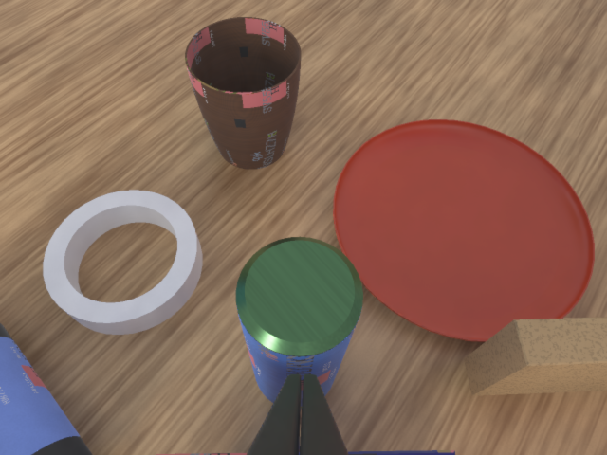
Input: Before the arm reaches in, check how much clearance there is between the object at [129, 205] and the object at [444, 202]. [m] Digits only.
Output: 0.100
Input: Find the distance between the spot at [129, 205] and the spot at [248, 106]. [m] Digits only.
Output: 0.114
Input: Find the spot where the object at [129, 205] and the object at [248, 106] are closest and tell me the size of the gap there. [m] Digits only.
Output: 0.060
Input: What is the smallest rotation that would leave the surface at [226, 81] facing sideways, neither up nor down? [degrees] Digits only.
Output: 7
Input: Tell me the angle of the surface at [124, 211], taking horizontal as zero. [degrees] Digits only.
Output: 90
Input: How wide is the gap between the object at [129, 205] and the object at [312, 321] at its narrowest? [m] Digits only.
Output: 0.063
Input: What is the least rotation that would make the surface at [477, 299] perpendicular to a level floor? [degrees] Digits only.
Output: 90
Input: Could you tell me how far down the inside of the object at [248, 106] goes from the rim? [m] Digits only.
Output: 0.088
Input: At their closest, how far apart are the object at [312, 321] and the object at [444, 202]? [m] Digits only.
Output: 0.044
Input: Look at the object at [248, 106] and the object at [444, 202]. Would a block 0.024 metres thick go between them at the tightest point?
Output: Yes.
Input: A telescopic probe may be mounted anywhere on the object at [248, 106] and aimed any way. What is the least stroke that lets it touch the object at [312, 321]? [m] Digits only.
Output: 0.131
